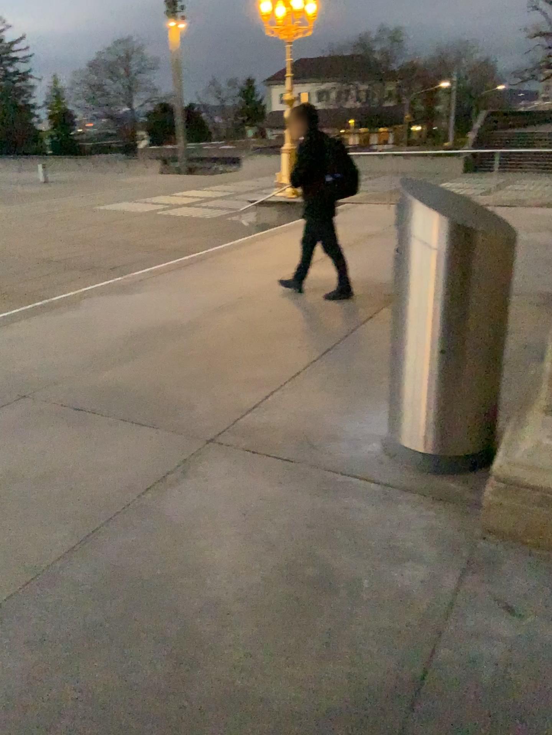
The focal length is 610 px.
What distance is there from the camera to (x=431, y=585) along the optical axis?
6.98 ft

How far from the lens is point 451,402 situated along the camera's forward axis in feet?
8.77

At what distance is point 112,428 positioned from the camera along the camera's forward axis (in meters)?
3.35

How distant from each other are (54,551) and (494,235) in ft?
6.97

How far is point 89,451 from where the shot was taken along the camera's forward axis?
311 centimetres

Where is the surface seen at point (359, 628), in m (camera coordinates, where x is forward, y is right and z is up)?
(1.96, 0.27, -0.87)

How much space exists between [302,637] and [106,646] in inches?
24.3

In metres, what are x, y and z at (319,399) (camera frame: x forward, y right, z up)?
(3.60, 0.26, -0.23)

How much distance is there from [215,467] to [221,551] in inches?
24.5

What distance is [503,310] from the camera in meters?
2.50

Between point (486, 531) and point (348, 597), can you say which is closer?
point (348, 597)

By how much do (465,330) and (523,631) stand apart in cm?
116

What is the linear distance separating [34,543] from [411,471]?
5.40 ft

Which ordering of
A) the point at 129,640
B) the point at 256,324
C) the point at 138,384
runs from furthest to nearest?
1. the point at 256,324
2. the point at 138,384
3. the point at 129,640

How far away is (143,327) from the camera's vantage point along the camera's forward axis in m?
4.97

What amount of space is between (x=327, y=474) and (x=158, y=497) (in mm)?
778

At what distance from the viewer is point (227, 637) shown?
1944mm

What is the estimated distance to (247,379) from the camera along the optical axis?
3.92 m

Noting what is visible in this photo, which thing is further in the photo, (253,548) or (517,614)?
(253,548)

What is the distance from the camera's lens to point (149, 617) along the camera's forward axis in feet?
6.66

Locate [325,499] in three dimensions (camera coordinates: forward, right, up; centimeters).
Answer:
(264, 22, -61)

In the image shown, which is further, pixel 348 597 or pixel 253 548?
pixel 253 548

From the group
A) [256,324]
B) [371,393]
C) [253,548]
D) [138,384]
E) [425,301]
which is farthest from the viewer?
[256,324]
